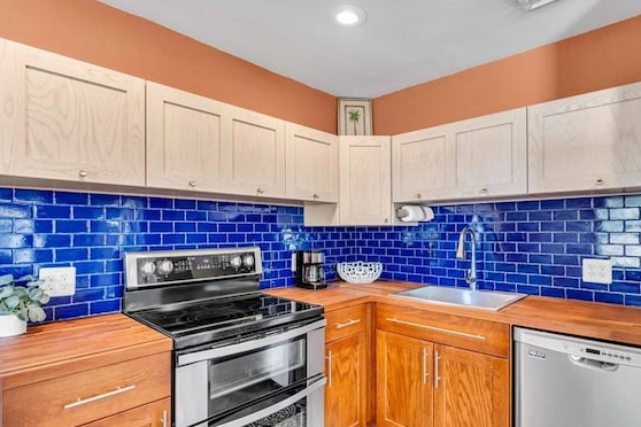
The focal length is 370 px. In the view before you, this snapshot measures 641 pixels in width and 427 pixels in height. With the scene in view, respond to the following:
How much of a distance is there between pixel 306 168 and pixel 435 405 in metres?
1.59

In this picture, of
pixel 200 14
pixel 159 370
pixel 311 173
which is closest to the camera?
pixel 159 370

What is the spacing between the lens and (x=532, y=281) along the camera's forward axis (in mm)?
2245

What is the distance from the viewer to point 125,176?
5.44 ft

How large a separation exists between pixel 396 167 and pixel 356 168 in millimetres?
283

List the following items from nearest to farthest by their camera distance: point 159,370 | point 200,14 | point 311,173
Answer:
1. point 159,370
2. point 200,14
3. point 311,173

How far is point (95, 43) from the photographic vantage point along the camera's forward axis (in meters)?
1.85

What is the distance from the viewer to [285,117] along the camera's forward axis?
8.78 feet

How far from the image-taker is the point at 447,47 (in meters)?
2.27

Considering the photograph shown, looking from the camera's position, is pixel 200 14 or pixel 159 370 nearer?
pixel 159 370

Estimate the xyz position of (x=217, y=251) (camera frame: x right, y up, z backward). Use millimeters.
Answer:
(-602, -227, -2211)

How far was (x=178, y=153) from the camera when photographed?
1.82 metres

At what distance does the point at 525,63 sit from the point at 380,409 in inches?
91.0

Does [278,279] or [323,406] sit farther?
[278,279]

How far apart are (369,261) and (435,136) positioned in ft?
3.89

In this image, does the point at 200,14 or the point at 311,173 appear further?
the point at 311,173

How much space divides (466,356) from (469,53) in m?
1.80

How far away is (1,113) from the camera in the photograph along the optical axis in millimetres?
1366

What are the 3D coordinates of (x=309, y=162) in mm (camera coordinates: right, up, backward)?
(-70, 335, -2462)

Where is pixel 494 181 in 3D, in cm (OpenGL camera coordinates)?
(101, 18, -213)

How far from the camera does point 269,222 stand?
2571mm

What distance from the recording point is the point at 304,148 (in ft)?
8.00

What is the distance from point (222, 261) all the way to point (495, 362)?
157cm
